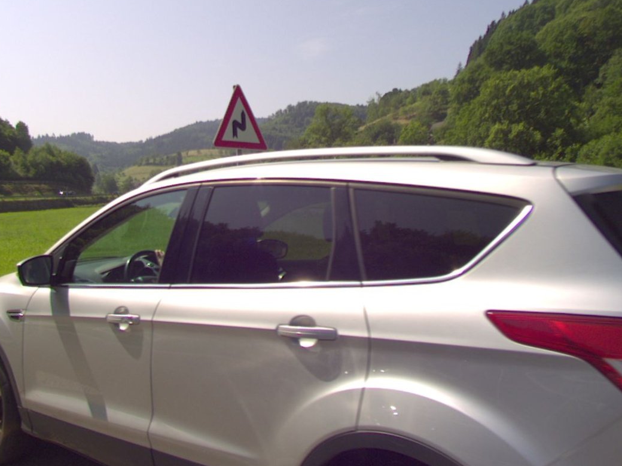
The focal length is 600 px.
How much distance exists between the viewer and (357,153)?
85.0 inches

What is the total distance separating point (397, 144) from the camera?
2093mm

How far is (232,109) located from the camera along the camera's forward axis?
6622 millimetres

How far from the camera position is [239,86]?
674 cm

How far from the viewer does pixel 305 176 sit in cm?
226

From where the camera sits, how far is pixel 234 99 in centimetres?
667

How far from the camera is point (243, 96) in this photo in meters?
6.79

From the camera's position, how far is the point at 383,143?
2.13 meters
